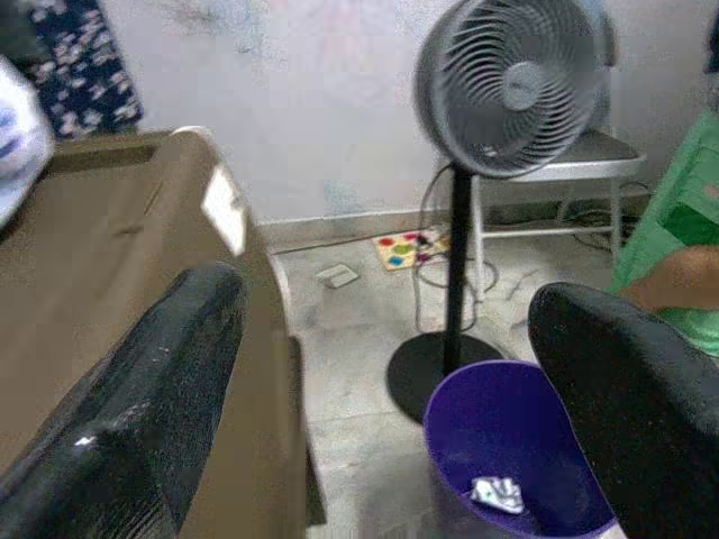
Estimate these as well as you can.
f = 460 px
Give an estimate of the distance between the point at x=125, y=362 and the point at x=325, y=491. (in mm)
The distance separating the point at x=125, y=362 and the point at x=325, y=491 is roughly 911 mm.

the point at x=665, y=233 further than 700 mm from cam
Yes.

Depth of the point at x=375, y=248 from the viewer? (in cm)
The point at x=375, y=248 appears at a camera distance of 150.1 cm.

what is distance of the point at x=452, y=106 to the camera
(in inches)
In camera coordinates, the point at x=452, y=106 has a depth of 24.1 in.

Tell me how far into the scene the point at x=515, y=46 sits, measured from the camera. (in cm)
The range from the camera to the point at x=515, y=46 is 59.8 cm.

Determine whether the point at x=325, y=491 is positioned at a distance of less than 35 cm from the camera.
No.

